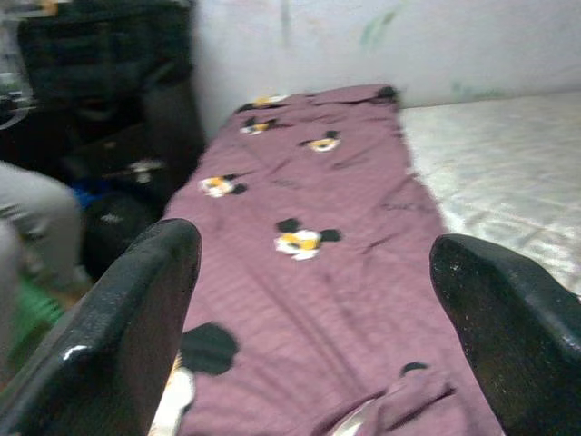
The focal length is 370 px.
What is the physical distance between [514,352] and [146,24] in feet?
3.663

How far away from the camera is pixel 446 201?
77.8 cm

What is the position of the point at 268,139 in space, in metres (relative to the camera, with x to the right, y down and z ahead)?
(-0.075, -0.239, 1.136)

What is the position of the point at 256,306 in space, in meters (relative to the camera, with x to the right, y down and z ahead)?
(-0.056, 0.137, 0.572)

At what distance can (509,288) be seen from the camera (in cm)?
6.7

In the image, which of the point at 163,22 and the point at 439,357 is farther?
the point at 163,22

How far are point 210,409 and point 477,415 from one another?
289mm

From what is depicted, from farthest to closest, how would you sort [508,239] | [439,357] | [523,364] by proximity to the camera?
[508,239]
[439,357]
[523,364]

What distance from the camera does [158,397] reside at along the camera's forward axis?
0.076m

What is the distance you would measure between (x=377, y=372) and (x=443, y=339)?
9.5 centimetres

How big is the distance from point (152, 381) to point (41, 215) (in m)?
0.975

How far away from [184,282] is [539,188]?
0.869m

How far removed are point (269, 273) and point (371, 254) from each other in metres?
0.178

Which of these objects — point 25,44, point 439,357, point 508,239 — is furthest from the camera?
point 25,44

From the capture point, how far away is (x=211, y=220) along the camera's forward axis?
81.6cm

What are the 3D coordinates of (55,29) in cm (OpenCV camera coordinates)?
(-61.6, -48.9, 96.4)

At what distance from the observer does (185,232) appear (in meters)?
0.092

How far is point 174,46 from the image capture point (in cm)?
105.7

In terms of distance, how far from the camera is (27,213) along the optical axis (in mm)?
852

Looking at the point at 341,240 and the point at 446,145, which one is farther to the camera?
the point at 446,145

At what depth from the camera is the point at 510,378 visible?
69 millimetres

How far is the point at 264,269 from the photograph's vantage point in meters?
0.646

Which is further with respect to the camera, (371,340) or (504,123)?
(504,123)
